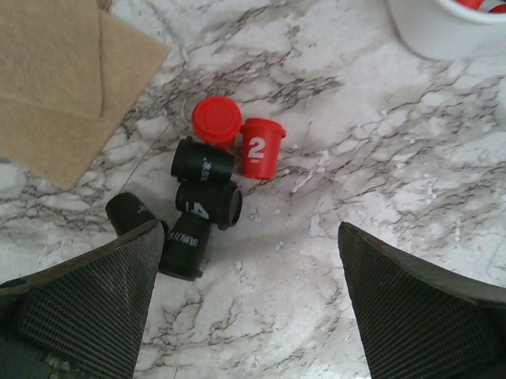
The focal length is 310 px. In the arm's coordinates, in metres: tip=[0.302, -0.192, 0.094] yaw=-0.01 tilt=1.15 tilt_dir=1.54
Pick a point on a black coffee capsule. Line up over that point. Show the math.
Black coffee capsule: at (217, 201)
Going straight down, the gripper lands at: (239, 245)
Offset right in the image ≈ -0.015 m
Offset up in the image ≈ 0.027 m
Image right, in the arm's axes = (cos(yaw), sin(yaw)) = (cos(-0.01), sin(-0.01)) = (1.000, -0.010)
Image up, in the arm's axes = (-sin(yaw), cos(yaw)) = (0.010, 1.000)
Move = offset right × image right + offset up × image up = -0.015 × (1.000, -0.010) + 0.027 × (0.010, 1.000) = (-0.015, 0.027) m
Goal = tip + move = (0.302, -0.192) + (-0.015, 0.027) = (0.287, -0.165) m
Length of the move = √((-0.015)² + 0.027²) = 0.031 m
Lined up before moving (within 0.02 m)? 0.031 ≥ 0.02, so no
